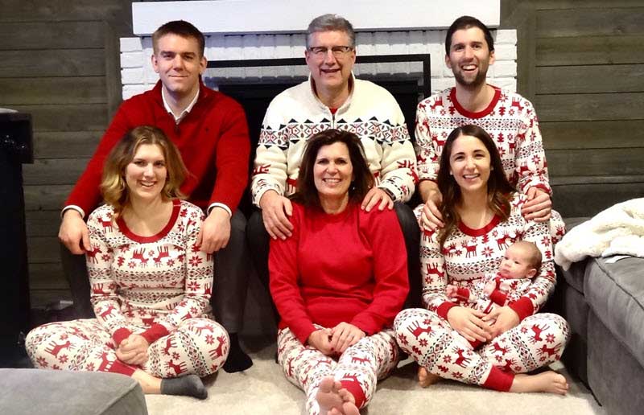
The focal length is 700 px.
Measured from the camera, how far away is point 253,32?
3.10 meters

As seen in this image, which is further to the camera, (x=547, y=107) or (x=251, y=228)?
(x=547, y=107)

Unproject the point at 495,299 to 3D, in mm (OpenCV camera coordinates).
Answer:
(527, 280, 2115)

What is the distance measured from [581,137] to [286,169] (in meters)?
1.53

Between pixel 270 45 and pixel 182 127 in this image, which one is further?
pixel 270 45

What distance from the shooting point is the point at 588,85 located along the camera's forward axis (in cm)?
317

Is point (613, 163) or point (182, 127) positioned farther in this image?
point (613, 163)

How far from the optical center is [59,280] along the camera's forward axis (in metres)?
3.35

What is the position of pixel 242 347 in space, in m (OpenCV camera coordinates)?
(-0.28, 0.49, 2.42)

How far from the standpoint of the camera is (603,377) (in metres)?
1.86

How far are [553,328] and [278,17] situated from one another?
1826 millimetres

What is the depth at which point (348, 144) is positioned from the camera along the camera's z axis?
218 centimetres

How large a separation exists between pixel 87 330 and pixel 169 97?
875 mm

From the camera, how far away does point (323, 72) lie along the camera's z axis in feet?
7.92

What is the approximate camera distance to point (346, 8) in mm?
3068

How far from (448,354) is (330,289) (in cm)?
41

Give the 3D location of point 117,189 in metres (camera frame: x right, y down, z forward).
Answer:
(-0.62, -0.06, 2.13)

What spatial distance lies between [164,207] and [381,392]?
866 mm

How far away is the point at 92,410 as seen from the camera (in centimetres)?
114

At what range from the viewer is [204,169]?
2.46 m

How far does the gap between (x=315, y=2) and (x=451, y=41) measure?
2.55 feet
